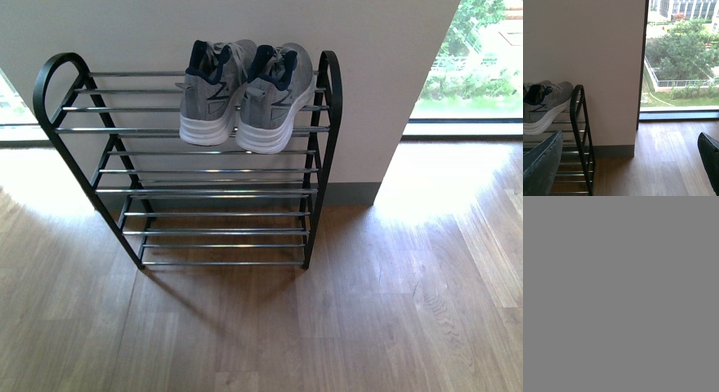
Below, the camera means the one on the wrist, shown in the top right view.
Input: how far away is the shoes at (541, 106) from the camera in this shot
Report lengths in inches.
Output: 17.1in from the camera.
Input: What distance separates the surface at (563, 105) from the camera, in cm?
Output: I'd say 50.0cm.
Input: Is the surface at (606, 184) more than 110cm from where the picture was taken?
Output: Nope.
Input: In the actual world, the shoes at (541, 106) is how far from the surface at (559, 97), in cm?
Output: It's about 5.9cm.
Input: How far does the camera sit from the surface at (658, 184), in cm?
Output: About 84.9cm from the camera.
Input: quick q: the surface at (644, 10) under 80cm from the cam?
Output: Yep.
